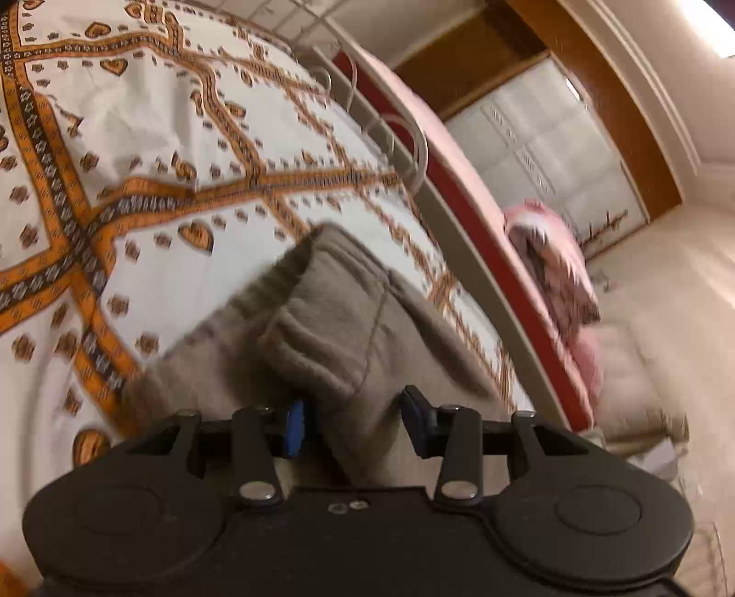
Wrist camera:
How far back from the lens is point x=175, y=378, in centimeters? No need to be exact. approximately 12 centimetres
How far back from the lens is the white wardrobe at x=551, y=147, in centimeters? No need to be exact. approximately 290 centimetres
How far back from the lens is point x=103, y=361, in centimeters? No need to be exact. approximately 12 centimetres
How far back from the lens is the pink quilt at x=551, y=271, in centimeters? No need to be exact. approximately 123 centimetres
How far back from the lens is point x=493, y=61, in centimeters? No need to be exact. approximately 284 centimetres
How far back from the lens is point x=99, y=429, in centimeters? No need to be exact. approximately 10 centimetres
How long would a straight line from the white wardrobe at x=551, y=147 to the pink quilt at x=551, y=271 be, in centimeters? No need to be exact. approximately 262 centimetres
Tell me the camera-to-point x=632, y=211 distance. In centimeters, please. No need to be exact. approximately 277 centimetres
